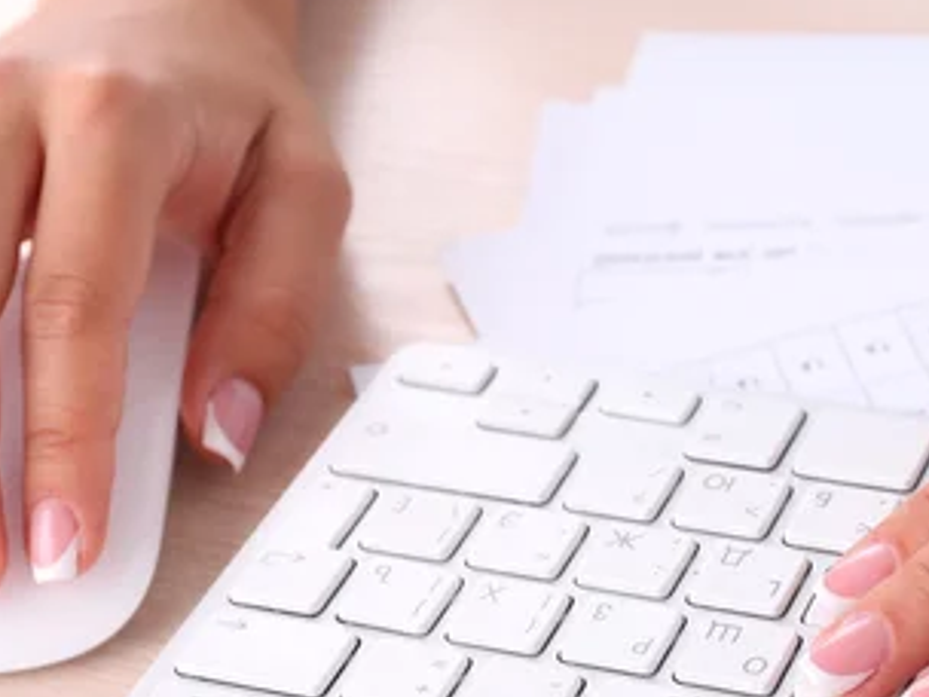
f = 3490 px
How long is the keyboard key at pixel (x=450, y=460) please? Use a full sentence.
At its longest, the keyboard key at pixel (x=450, y=460) measures roughly 39 millimetres.

How long would a straight line from the white computer mouse at pixel (x=129, y=527) to the keyboard key at pixel (x=450, y=460) be? Use a full sentence.
Measured in 3D, the distance from the white computer mouse at pixel (x=129, y=527) to the keyboard key at pixel (x=450, y=460) is 55 millimetres.

